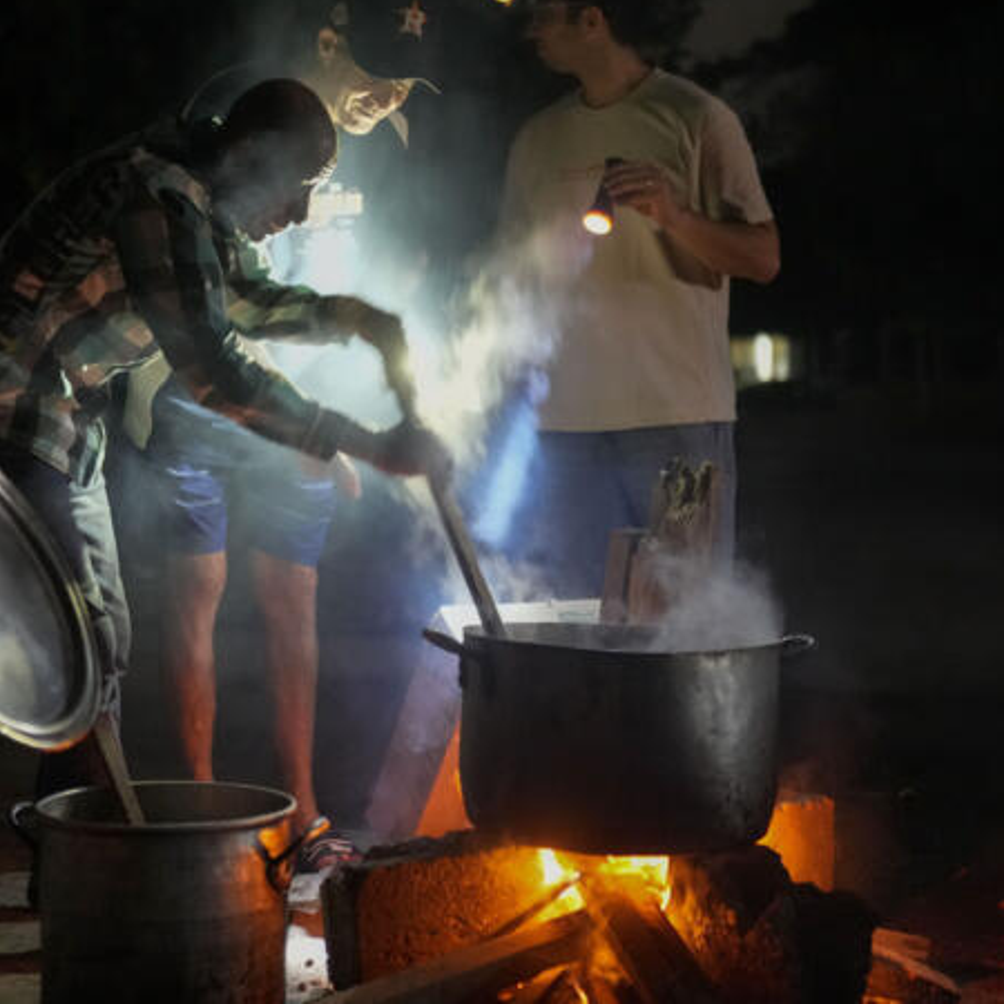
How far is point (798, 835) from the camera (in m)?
4.117
